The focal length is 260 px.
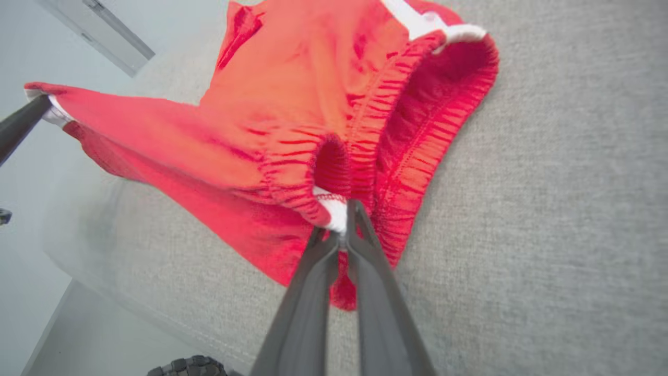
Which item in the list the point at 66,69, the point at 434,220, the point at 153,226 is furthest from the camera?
the point at 66,69

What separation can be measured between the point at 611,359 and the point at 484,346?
0.039 m

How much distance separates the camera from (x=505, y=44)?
5.41 inches

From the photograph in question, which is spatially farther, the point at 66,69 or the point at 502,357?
the point at 66,69

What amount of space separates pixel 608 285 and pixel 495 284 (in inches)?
1.43

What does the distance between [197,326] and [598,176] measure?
233mm

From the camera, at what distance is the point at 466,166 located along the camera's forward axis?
0.122 m

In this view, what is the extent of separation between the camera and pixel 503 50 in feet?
0.447

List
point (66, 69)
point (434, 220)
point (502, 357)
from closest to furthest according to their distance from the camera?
point (502, 357), point (434, 220), point (66, 69)

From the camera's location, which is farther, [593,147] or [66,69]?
[66,69]

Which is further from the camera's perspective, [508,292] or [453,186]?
[453,186]

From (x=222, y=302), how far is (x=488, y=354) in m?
0.150

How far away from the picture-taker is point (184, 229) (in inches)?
8.40

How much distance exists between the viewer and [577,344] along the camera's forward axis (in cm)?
8.3

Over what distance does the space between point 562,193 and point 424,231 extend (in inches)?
2.24

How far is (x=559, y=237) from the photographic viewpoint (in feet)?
0.315

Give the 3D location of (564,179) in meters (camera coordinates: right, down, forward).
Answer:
(0.095, -0.003, 0.102)

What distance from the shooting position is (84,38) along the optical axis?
2.568ft

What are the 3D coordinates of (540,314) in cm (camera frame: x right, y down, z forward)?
(7.6, 4.7, 9.1)

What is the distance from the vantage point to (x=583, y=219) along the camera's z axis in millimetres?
94

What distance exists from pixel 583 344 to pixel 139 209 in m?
0.337

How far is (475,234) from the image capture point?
11.0cm

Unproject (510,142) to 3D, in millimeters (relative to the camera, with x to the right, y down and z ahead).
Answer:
(82, -21, 117)
